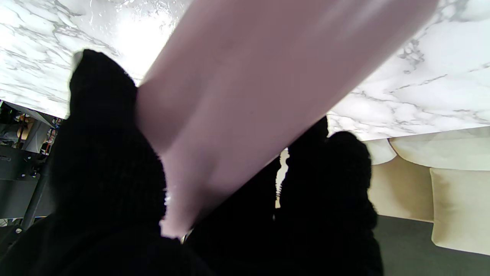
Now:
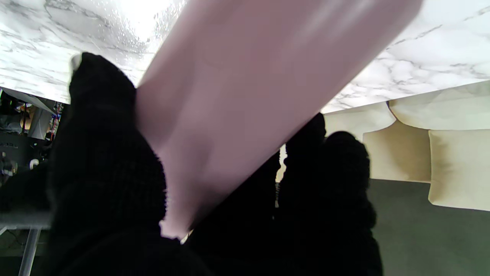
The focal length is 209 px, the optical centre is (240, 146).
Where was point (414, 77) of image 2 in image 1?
[417, 119]
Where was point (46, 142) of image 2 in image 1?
[41, 156]
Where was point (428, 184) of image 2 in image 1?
[431, 224]
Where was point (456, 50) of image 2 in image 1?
[460, 97]
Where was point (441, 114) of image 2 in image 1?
[442, 152]
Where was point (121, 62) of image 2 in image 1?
hidden
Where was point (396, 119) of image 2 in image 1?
[397, 155]
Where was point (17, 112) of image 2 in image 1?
[15, 121]
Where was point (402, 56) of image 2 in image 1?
[406, 99]
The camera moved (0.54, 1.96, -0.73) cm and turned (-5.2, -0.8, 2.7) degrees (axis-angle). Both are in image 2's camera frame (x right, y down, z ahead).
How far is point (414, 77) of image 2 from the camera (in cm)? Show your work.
Match in image 1: (417, 119)
Lens distortion: small
Without the rotation = (417, 119) rotated by (5.2, 0.8, -2.7) degrees = (423, 90)
Parallax in y = 90 - 77 = 13 px
Pixels from centre = 90 - 146 = -56 px
Depth = (focal length × move down - pixels from centre × move ahead) / parallax = (209 × 1.96 - (-56) × (-0.73)) / 13 = (409.64 - 40.88) / 13 = 368.76 / 13 = 28.4 cm
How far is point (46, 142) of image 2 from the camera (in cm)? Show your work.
Match in image 1: (41, 156)
Lens distortion: small
Without the rotation = (41, 156) rotated by (5.2, 0.8, -2.7) degrees = (47, 146)
Parallax in y = 146 - 142 = 4 px, too small to triangulate
Depth ≈ 96.1 cm
